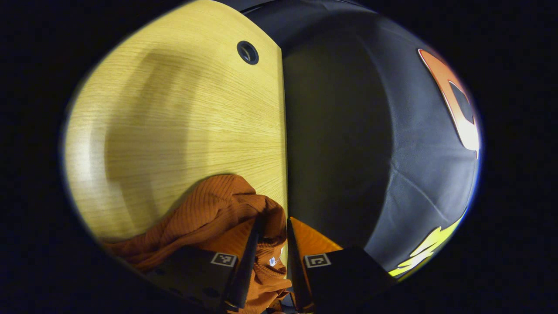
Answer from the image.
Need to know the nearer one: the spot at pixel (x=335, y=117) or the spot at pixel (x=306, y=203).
the spot at pixel (x=335, y=117)
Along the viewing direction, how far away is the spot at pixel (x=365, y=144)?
17.6 cm
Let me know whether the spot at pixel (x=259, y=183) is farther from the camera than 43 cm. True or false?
false
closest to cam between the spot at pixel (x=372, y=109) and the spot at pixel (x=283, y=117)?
the spot at pixel (x=372, y=109)
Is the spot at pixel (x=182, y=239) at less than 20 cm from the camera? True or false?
true
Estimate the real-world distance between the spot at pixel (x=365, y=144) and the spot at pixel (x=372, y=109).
6.3 cm
